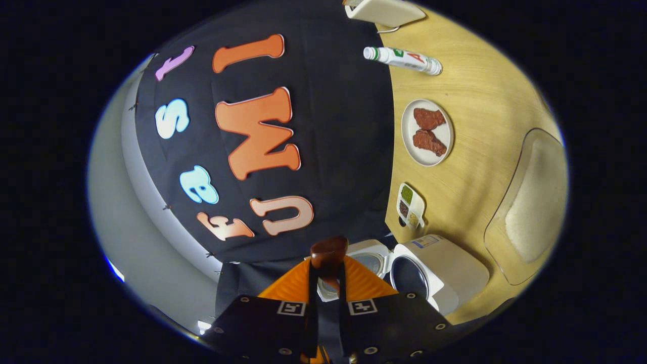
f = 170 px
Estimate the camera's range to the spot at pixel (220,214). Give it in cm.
It's roughly 77.4 cm from the lens.
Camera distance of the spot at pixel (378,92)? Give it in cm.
54.1 cm.
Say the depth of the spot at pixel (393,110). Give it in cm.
It's about 59.7 cm away.
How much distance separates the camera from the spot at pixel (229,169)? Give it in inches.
Its depth is about 25.4 in.
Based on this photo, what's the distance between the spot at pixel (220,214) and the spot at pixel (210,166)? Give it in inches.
Estimated: 13.3 in.
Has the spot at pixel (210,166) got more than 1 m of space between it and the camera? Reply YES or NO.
NO.
